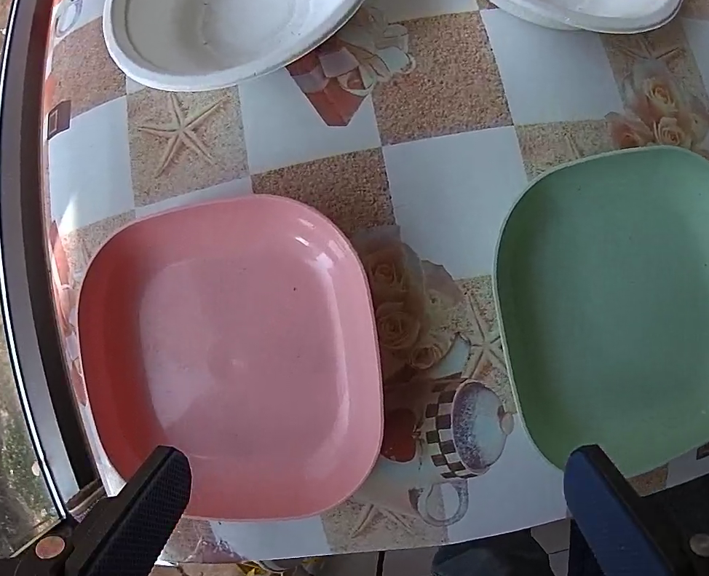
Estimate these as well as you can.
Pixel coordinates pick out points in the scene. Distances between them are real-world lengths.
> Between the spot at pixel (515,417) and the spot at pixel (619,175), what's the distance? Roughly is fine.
0.13 metres.
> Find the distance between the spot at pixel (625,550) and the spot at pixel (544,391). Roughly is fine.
0.13 metres.
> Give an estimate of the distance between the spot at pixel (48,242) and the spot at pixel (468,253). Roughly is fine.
0.24 metres.
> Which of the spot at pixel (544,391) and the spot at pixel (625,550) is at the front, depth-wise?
The spot at pixel (625,550).
